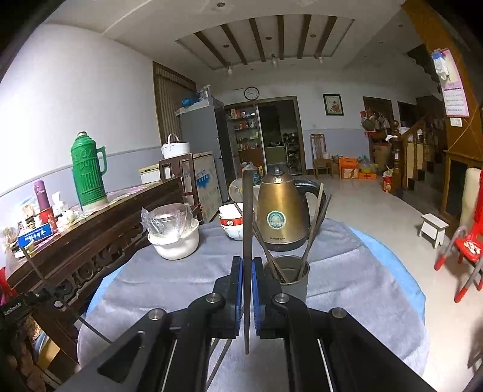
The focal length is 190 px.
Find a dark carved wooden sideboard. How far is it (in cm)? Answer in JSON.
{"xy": [91, 241], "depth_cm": 44.6}
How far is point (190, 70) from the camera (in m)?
2.762
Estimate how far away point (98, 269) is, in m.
0.465
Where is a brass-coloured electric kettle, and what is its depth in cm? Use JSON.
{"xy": [282, 217], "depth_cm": 48.9}
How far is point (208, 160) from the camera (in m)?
2.441
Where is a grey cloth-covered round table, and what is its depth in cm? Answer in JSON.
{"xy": [347, 289], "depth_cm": 32.8}
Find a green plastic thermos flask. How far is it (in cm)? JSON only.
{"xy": [87, 172], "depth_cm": 51.9}
